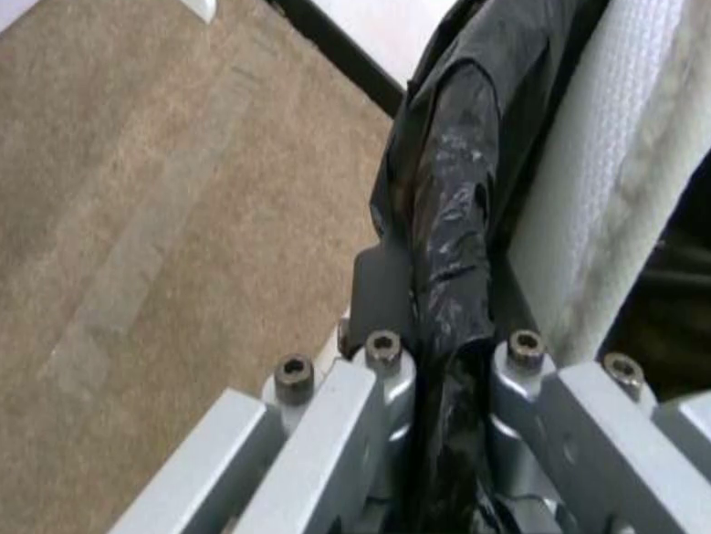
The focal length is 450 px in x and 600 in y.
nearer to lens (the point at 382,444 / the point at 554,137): The point at 382,444
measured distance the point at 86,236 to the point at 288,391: 467 mm
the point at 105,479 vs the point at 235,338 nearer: The point at 105,479
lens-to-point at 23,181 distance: 465 mm
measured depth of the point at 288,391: 96 mm
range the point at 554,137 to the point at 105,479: 439 mm
